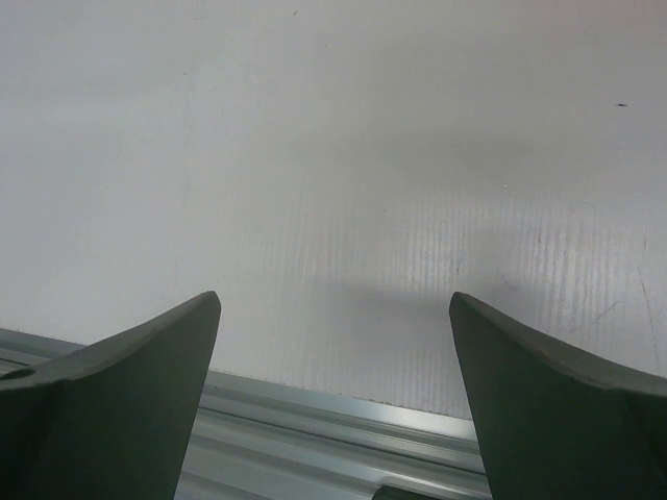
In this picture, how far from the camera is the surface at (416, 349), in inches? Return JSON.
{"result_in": 9.8}
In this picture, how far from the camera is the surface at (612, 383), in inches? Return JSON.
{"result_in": 2.6}
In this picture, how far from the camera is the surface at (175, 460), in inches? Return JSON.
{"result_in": 4.4}
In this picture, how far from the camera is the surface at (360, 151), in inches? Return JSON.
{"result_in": 10.4}
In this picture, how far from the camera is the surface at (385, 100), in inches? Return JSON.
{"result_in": 10.2}
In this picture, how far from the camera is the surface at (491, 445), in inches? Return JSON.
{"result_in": 4.3}
